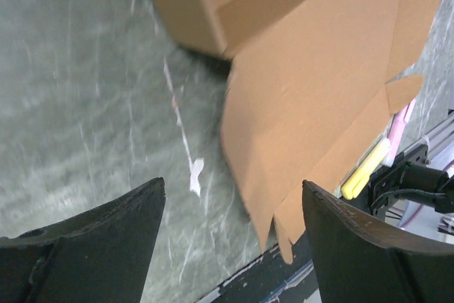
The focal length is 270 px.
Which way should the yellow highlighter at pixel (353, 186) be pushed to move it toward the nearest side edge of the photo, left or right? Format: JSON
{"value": "right"}
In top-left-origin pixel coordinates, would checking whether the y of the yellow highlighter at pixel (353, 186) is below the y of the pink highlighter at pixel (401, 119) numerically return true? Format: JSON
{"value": "no"}
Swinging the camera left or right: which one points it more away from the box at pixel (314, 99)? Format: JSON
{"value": "left"}
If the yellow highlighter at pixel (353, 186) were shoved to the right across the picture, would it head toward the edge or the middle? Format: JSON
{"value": "the edge"}
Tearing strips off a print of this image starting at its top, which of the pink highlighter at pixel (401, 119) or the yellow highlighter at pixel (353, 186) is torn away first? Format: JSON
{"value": "the pink highlighter"}
